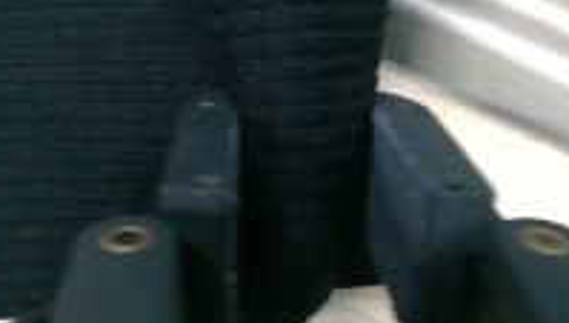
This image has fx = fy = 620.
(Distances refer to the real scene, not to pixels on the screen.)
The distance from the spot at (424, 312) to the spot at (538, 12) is 0.063m.
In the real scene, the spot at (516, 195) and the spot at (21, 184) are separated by 0.085m, point to point.
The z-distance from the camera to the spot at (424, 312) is 0.074m.
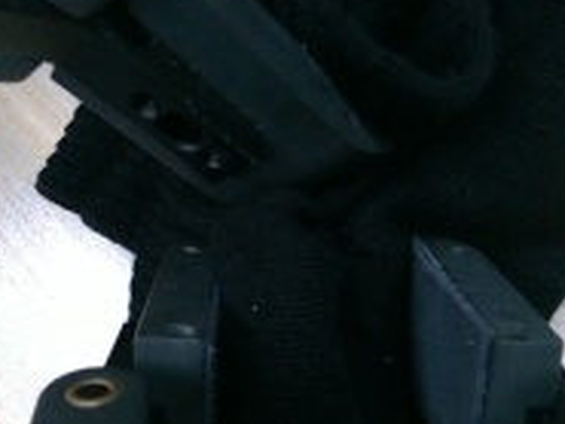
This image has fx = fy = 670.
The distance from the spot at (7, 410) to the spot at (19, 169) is 0.050m.
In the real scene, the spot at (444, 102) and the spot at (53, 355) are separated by 0.092m, point to point.
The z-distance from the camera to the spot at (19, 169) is 0.139m.
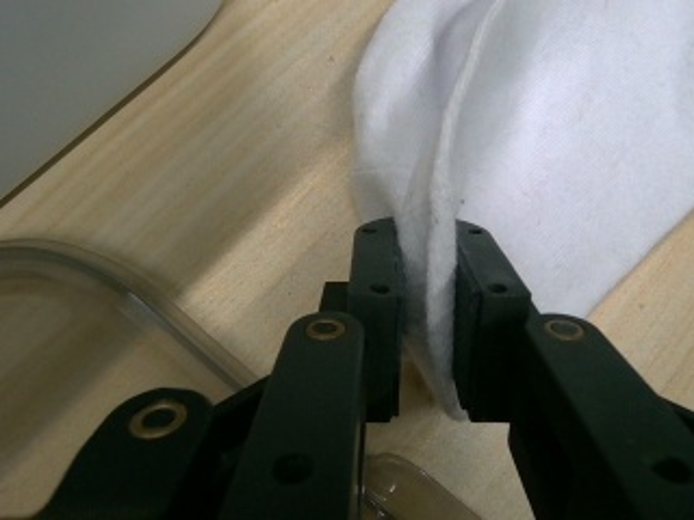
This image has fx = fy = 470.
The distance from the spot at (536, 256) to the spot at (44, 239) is 0.113m.
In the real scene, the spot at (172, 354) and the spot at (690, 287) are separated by 0.132m, point to point.
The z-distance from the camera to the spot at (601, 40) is 0.118m.
